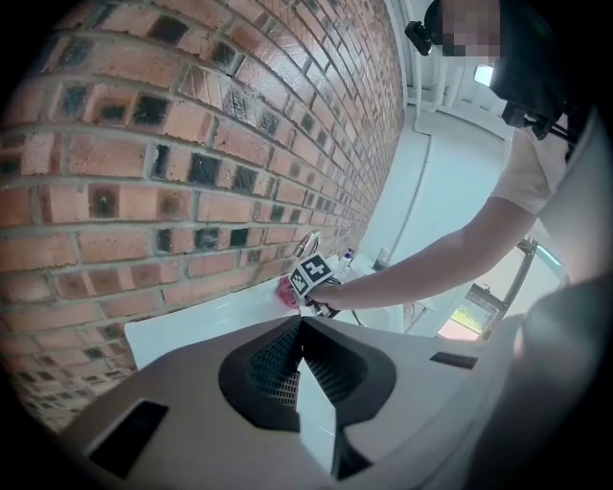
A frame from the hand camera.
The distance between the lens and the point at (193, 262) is 238 mm.
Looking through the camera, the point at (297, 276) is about 319 mm away.
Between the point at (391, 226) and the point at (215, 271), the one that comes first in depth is the point at (215, 271).
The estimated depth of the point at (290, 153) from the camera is 307 mm.
